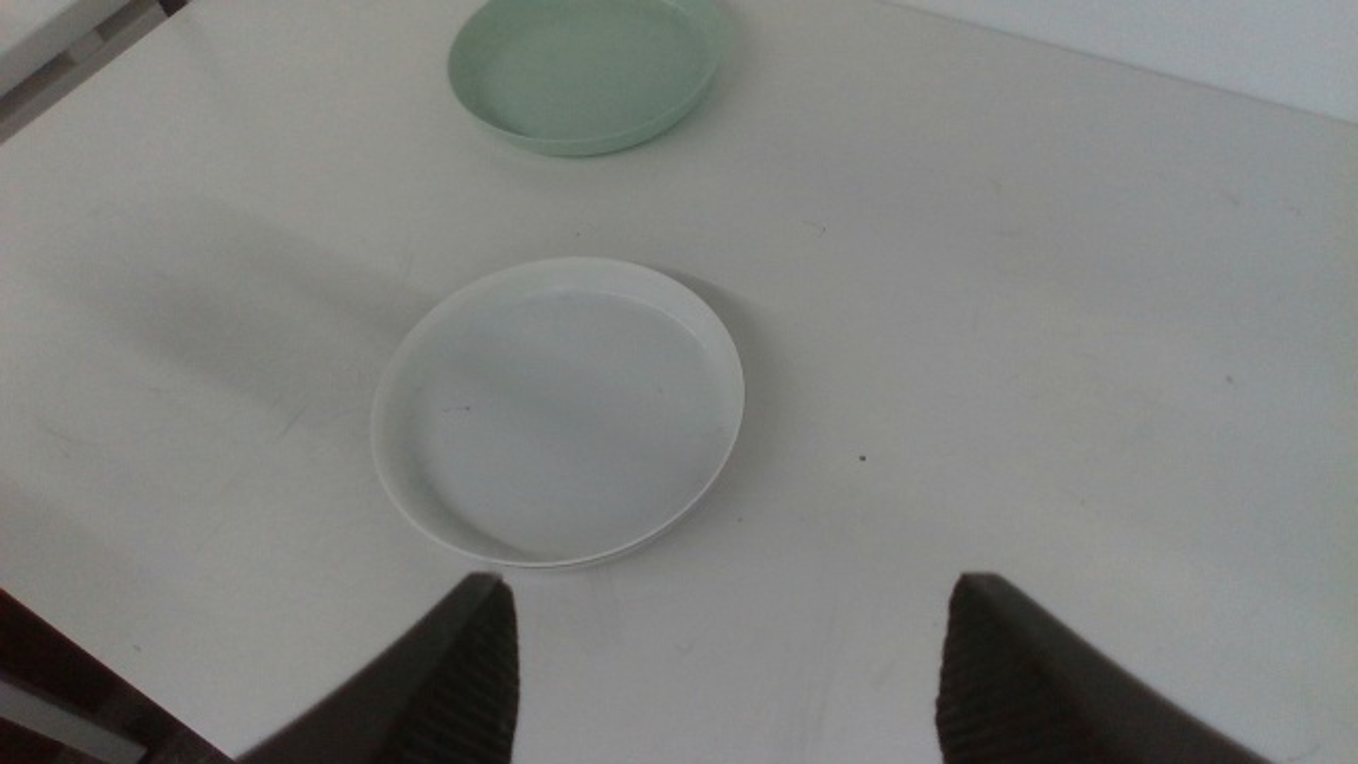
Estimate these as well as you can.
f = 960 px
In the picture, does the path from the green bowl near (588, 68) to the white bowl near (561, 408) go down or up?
down
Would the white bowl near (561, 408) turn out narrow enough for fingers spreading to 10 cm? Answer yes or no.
no
